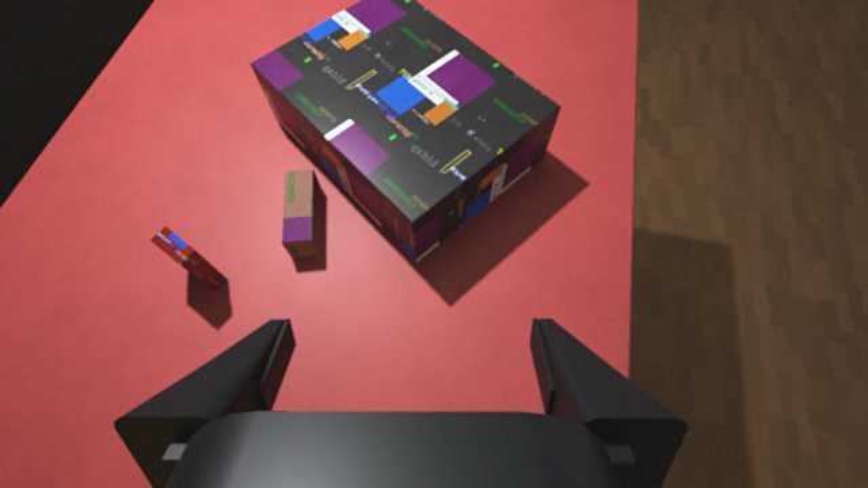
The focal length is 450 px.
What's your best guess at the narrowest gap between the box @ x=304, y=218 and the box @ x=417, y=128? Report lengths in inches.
about 0.6 inches
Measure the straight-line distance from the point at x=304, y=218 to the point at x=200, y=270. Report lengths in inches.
about 3.6 inches
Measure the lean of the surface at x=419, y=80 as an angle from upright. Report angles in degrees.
about 90°
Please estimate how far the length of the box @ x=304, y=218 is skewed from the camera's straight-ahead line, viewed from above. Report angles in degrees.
about 5°
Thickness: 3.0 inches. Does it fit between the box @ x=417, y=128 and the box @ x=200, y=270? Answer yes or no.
yes
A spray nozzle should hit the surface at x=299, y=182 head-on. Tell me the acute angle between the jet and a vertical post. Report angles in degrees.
about 0°
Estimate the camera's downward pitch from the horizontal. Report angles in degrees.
about 64°
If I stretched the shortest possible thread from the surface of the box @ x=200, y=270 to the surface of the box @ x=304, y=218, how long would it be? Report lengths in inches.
about 2.3 inches
